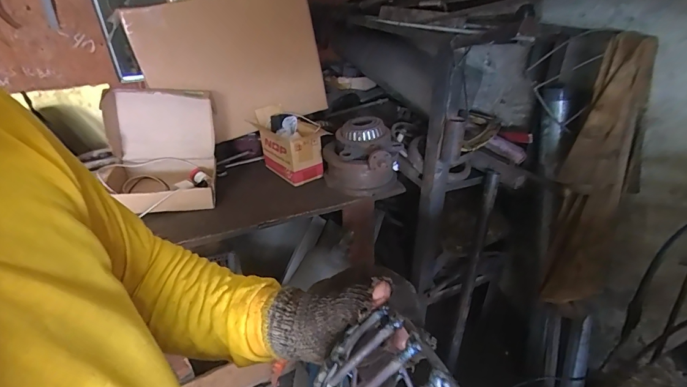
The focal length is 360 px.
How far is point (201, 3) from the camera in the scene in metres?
1.228

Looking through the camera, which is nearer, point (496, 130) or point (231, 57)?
point (496, 130)

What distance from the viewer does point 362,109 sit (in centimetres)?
160.2

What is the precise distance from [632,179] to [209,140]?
3.689 ft

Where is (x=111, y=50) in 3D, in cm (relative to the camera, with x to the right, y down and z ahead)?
(-96.7, -59.5, 150.7)

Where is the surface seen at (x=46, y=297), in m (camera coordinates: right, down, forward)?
(-0.141, 0.049, 0.172)

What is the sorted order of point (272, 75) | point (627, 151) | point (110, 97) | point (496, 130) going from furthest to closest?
point (272, 75), point (496, 130), point (110, 97), point (627, 151)

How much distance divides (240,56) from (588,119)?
1.121 m

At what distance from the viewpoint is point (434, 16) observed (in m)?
0.974

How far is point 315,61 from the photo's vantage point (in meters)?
1.233

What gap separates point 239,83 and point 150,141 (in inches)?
17.92

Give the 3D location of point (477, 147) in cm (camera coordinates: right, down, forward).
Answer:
(40.8, -14.1, 110.5)

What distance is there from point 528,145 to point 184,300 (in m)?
1.050

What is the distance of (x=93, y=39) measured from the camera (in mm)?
1458

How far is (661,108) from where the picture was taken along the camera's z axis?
0.861m

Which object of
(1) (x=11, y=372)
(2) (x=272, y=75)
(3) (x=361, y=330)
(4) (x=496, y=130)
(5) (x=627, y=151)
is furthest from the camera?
(2) (x=272, y=75)

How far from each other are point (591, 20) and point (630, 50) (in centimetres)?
31.3

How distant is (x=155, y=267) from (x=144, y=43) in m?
1.238

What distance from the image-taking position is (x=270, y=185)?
1147mm

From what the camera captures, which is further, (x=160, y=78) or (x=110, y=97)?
(x=160, y=78)

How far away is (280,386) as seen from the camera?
1.326 metres

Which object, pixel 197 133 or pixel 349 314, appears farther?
pixel 197 133

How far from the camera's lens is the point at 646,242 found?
901mm
